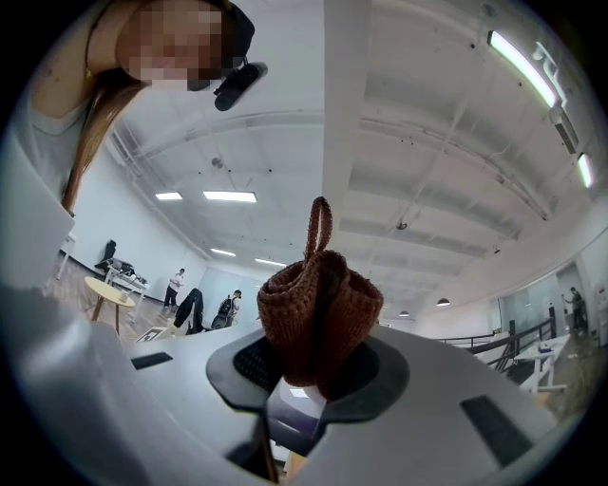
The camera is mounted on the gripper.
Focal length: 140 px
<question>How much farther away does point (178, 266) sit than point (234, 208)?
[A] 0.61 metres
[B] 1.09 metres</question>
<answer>B</answer>
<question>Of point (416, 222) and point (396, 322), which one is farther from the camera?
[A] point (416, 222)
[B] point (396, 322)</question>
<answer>B</answer>
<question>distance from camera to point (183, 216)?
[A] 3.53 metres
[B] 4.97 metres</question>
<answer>B</answer>
